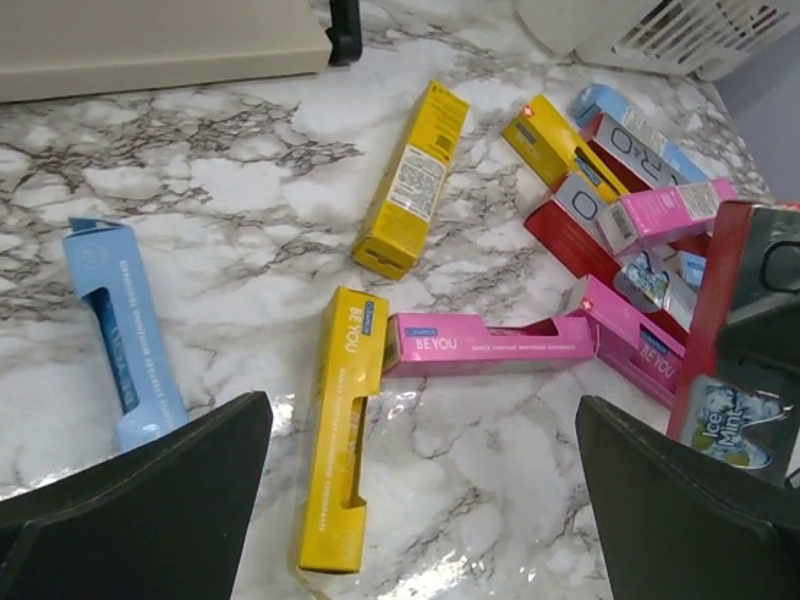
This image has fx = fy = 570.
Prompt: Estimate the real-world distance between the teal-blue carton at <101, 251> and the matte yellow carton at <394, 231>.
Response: 171 millimeters

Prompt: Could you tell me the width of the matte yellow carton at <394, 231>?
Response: 40 millimeters

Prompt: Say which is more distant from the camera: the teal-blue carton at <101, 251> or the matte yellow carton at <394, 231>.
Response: the matte yellow carton

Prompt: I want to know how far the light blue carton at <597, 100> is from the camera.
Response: 542 millimeters

